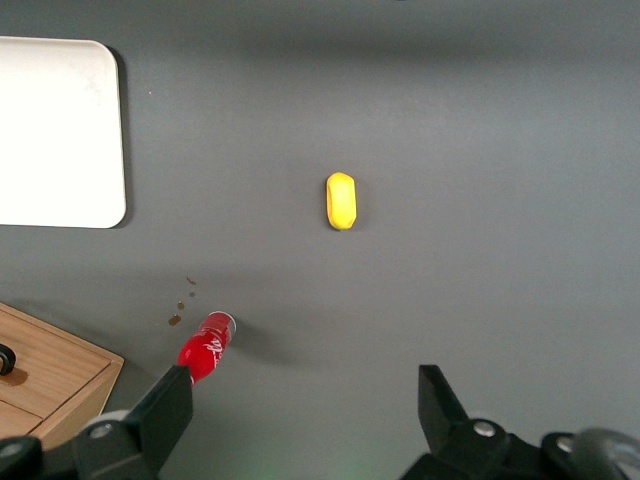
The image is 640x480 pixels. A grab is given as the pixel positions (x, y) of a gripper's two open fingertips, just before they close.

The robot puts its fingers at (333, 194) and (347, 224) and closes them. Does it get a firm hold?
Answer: No

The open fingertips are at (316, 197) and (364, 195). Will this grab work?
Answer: Yes

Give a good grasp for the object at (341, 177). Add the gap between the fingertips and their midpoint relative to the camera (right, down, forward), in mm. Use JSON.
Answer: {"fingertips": [[320, 200], [360, 200]], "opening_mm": 59, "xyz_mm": [23, -59, 575]}

